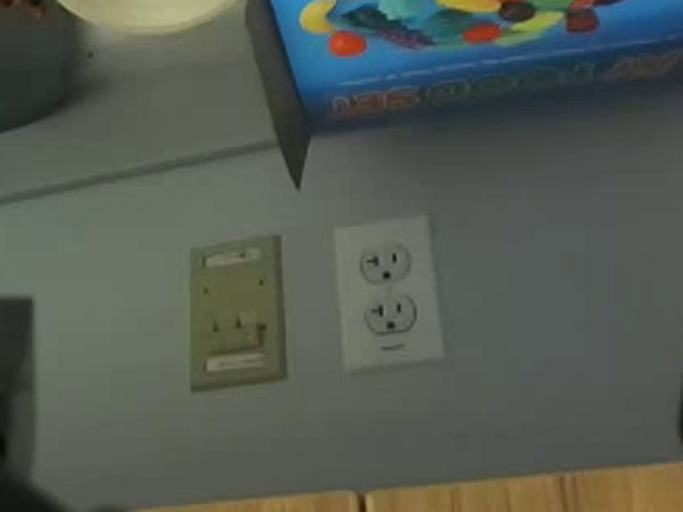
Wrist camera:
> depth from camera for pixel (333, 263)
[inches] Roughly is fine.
35 in
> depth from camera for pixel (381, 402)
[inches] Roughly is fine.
33 in
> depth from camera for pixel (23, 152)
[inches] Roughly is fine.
40 in
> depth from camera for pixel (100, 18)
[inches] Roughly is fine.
36 in
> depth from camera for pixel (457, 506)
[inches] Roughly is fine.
16 in
